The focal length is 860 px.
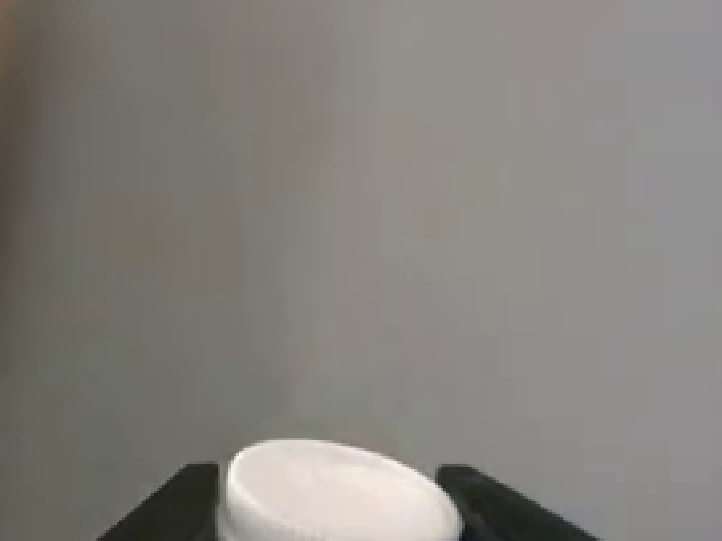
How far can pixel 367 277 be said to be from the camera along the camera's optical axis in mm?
168

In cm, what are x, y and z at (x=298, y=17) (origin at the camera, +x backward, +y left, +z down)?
(-17.9, 1.3, -5.1)

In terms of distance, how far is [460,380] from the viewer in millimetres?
164

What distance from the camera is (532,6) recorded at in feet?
0.576

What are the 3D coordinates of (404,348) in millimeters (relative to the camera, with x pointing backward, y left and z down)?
(-165, -8, 15)

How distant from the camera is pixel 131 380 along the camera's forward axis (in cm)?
16.8

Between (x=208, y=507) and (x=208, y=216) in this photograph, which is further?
(x=208, y=216)

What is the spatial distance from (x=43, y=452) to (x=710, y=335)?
0.129m

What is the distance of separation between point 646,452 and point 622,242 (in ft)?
0.126

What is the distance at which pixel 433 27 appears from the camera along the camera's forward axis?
0.579 feet

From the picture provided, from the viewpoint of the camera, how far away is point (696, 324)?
162 millimetres

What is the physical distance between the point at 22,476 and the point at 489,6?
13.2 cm

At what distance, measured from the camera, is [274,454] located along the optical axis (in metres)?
0.099

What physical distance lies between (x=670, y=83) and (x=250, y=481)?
120 millimetres

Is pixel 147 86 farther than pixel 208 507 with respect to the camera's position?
Yes

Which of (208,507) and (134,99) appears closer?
(208,507)

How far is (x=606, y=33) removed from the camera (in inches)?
6.83

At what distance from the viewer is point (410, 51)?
6.92 inches

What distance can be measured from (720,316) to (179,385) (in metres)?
0.101

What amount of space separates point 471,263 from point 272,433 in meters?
0.050

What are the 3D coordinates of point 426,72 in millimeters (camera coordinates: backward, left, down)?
(-175, -12, -38)
